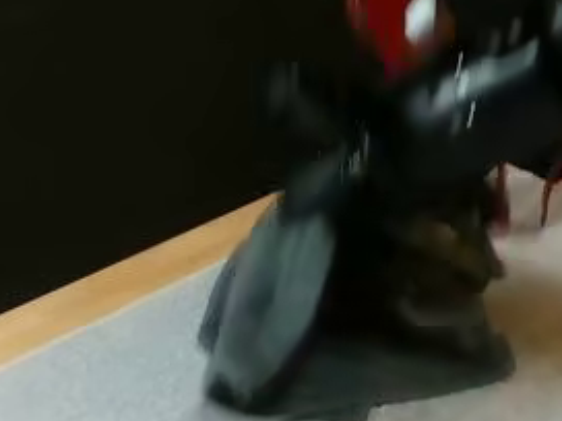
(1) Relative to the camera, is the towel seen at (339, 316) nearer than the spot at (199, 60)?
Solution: yes
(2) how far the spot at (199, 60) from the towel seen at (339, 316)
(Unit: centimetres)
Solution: 67.0 cm
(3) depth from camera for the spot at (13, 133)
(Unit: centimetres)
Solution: 115.4 cm
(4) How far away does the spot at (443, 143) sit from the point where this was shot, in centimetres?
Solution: 57.8 cm
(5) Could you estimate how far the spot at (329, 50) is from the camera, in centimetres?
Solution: 137.2 cm
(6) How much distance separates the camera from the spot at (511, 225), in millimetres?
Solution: 780 mm
